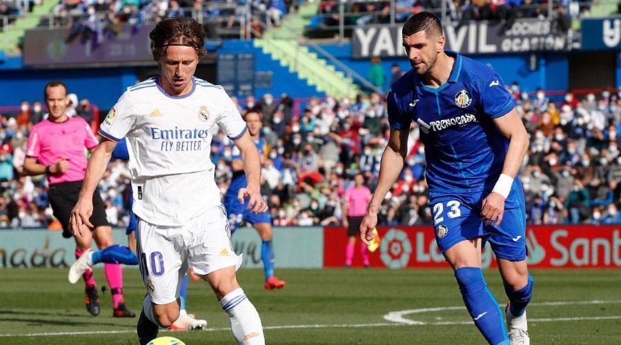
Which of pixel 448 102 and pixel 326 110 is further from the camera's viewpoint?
pixel 326 110

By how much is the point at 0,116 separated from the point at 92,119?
4.11 meters

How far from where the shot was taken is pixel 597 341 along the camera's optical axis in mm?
9195

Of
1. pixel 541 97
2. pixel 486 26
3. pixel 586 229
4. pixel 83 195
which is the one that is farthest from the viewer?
pixel 486 26

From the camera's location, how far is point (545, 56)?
113 ft

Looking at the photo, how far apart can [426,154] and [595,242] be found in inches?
605

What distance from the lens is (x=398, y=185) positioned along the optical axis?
1025 inches

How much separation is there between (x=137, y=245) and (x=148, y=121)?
2.75 ft

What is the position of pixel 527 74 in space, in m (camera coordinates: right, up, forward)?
(6.77, 3.07, 34.34)

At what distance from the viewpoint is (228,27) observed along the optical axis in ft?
123

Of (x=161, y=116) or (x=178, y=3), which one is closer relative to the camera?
(x=161, y=116)

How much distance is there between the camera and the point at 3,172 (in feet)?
104

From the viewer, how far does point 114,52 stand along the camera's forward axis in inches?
1581

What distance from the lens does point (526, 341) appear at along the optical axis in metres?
8.22

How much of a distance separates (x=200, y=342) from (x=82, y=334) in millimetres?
1331

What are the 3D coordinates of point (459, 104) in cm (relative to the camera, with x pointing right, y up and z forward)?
(99, 45, 735)

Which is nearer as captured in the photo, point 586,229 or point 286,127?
point 586,229

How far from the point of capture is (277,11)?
37.4 m

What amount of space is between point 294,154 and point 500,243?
21319mm

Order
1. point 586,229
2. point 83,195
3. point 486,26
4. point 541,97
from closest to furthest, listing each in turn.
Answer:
1. point 83,195
2. point 586,229
3. point 541,97
4. point 486,26

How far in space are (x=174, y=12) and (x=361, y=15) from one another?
6.37m

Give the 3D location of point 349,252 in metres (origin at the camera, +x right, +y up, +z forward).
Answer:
(0.86, -1.75, 24.22)

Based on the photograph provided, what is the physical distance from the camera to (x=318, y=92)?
35.7m
